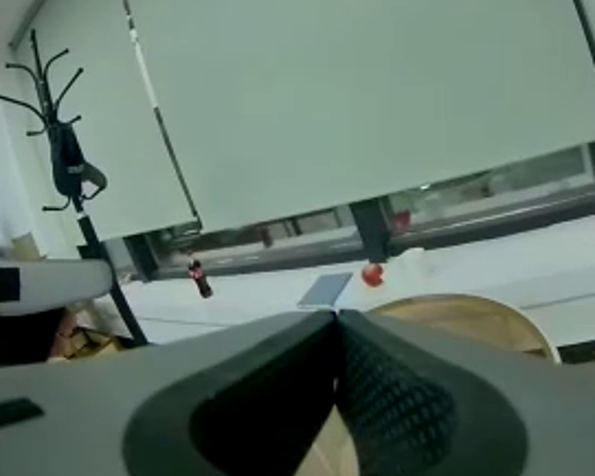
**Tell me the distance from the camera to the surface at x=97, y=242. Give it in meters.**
1.305 m.

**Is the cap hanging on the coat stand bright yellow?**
No, the thing hanging on the coat stand is dark, not bright yellow.

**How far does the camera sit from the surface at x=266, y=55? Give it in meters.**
1.106 m.

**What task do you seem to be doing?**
The task isn't clear, but I may be about to pick up one of the items on the white surface ahead.

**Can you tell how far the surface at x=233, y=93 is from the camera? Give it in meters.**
1.244 m.

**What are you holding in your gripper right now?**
Nothing that I can see.

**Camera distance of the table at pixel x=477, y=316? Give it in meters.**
0.771 m.

